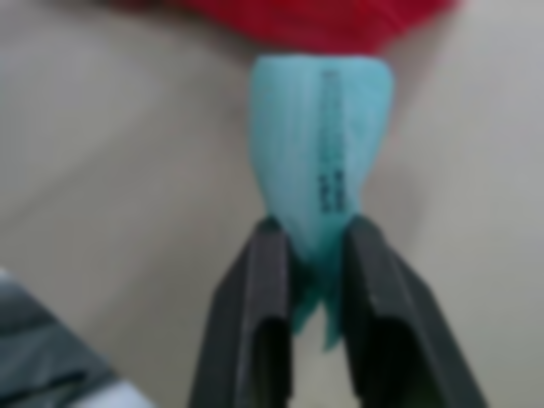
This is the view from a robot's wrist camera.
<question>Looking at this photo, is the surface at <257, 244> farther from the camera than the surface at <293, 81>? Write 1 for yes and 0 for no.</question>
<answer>0</answer>
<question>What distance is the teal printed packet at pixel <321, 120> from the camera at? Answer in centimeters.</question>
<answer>The camera is 8.9 cm from the teal printed packet at pixel <321, 120>.</answer>
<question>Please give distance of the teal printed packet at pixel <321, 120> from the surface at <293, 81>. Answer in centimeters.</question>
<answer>Somewhere around 1.6 cm.</answer>
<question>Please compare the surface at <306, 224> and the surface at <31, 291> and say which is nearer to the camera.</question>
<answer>The surface at <306, 224> is nearer.</answer>
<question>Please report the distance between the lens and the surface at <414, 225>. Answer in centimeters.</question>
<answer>Approximately 15.7 cm.</answer>
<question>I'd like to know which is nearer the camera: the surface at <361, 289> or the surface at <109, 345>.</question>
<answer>The surface at <361, 289>, I think.</answer>
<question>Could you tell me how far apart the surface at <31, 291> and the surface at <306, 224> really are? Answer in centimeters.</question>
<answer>It comes to 15.4 cm.</answer>
